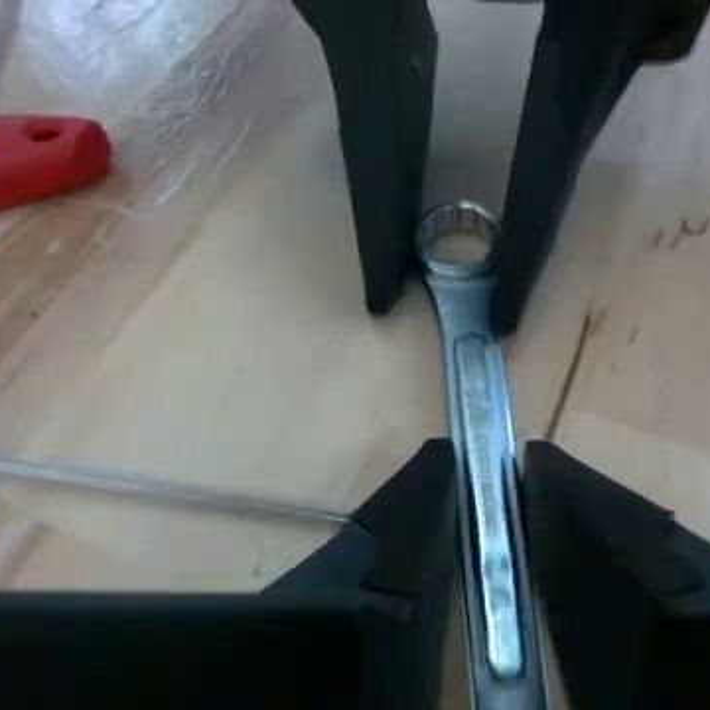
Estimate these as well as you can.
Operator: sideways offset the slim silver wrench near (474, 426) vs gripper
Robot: Left by 0.002 m
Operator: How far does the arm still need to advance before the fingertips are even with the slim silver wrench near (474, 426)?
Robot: Around 0.008 m
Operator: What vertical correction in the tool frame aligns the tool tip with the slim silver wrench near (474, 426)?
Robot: Up by 0.005 m
